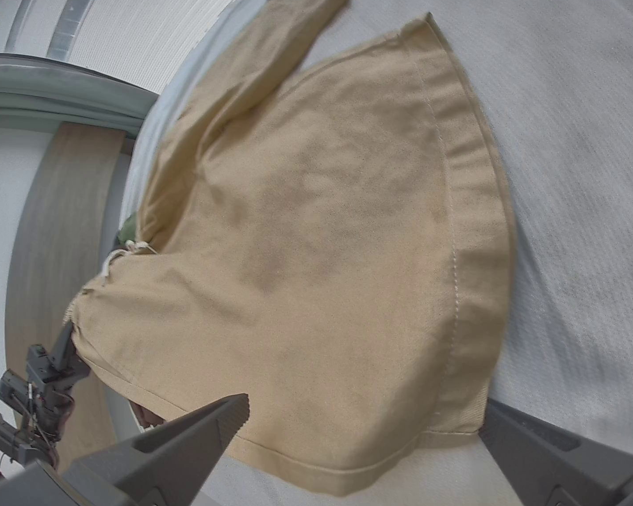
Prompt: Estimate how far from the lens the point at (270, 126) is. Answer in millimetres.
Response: about 177 millimetres

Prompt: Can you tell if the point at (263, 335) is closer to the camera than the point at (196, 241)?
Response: yep

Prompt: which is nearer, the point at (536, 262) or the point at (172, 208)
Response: the point at (536, 262)

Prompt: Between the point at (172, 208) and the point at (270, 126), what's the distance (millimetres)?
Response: about 178 millimetres

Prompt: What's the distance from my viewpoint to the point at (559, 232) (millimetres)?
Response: about 57 millimetres

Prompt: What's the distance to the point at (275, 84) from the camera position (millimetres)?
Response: about 187 millimetres

